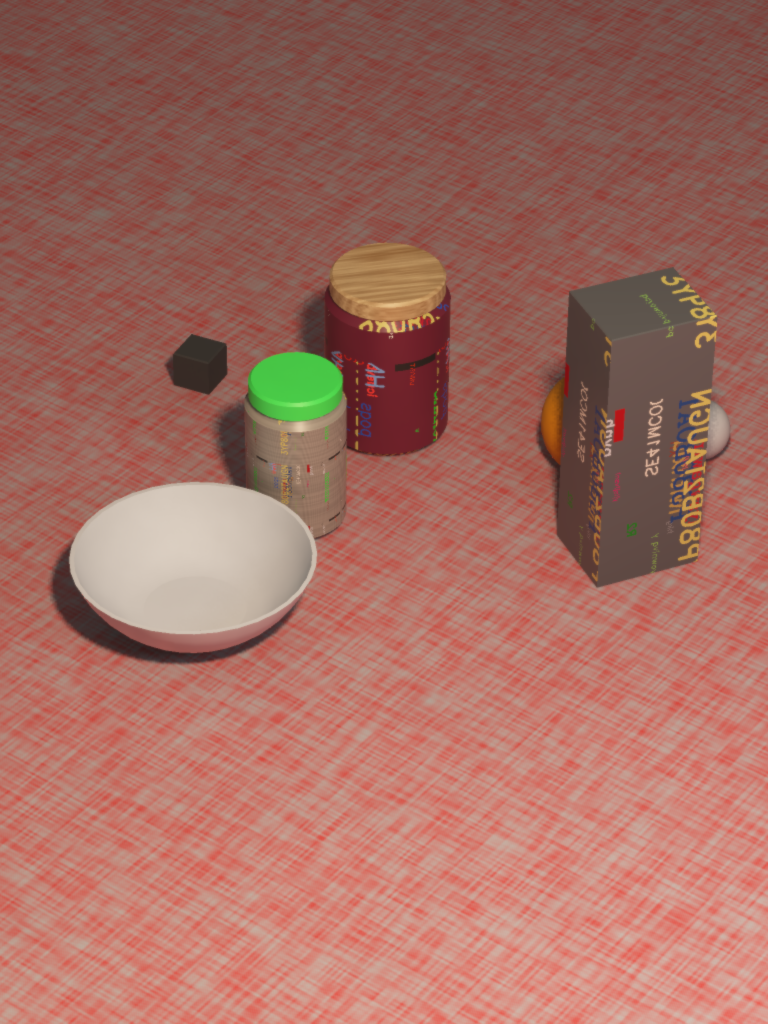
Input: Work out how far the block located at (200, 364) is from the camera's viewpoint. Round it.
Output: 8 ft
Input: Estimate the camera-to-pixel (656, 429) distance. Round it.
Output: 7 ft
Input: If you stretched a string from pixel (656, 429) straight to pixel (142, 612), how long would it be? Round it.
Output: 1 ft
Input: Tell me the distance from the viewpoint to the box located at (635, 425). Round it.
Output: 7 ft
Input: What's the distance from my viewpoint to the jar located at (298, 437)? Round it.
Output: 7 ft
